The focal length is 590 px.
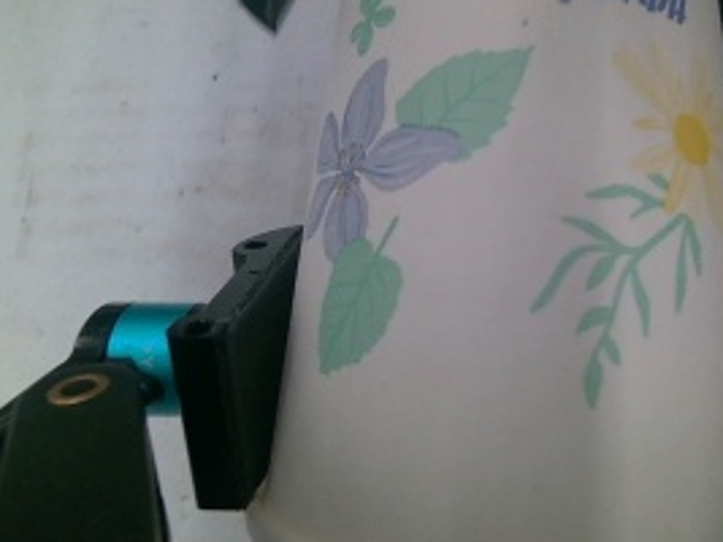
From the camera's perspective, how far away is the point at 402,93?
72mm

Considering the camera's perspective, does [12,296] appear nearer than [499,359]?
No

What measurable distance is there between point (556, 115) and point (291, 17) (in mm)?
200

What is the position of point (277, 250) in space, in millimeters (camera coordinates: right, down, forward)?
(-13, -3, 96)

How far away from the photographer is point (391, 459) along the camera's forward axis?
64 millimetres

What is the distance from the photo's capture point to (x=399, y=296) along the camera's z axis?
0.07 meters

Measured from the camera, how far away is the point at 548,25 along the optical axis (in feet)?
0.22

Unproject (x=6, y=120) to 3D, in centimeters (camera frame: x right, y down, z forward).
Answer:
(-13.3, -5.7, 24.2)

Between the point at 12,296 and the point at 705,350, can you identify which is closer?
the point at 705,350

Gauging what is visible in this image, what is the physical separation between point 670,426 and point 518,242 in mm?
26

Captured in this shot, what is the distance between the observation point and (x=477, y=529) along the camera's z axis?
59mm

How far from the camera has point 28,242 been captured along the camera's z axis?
23.0cm

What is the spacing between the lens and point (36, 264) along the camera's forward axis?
228 millimetres

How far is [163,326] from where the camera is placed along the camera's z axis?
0.281 feet

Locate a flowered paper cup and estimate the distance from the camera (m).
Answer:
(518, 272), 0.063 m

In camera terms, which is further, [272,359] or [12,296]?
[12,296]

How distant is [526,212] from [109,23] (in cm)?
23.6

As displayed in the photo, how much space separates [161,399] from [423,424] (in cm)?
3.9
